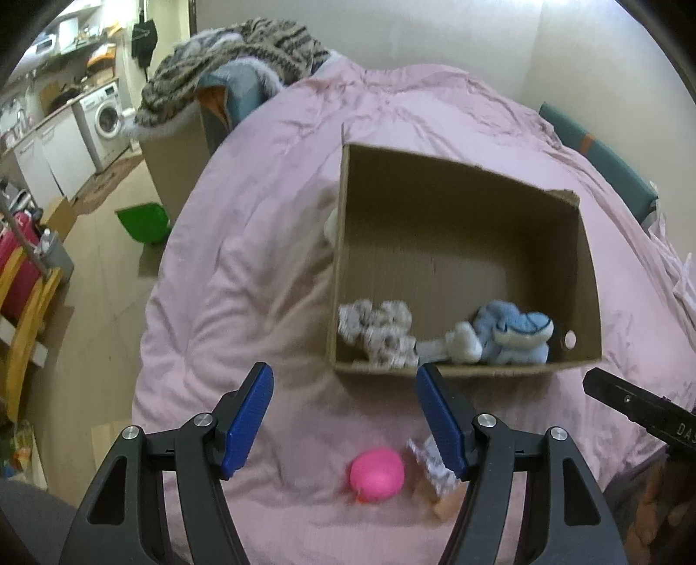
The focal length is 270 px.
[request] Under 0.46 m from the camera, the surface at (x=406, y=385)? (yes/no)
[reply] yes
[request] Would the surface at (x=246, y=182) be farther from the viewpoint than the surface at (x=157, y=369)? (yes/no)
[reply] yes
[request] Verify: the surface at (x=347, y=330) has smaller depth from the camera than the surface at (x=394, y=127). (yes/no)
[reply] yes
